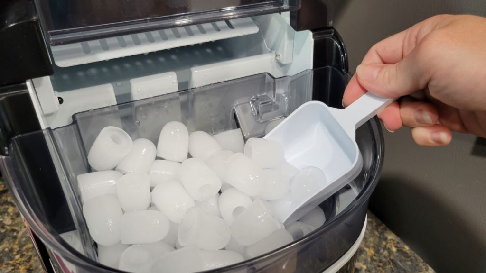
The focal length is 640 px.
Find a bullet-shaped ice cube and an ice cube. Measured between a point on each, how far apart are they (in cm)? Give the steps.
Bullet-shaped ice cube: at (203, 230), depth: about 39.4 cm
Ice cube: at (255, 223), depth: about 39.8 cm
Gap across the image: about 3.2 cm
Depth gap = 39.8 - 39.4 = 0.4 cm
Total distance = sqrt(gap across the image^2 + depth gap^2) = sqrt(3.2^2 + 0.4^2) = 3.2 cm
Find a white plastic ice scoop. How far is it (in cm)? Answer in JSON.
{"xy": [321, 150], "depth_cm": 45.3}
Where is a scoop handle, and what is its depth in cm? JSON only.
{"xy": [361, 111], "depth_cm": 42.7}
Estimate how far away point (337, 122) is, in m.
0.43
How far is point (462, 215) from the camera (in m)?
0.48
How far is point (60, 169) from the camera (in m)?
0.41
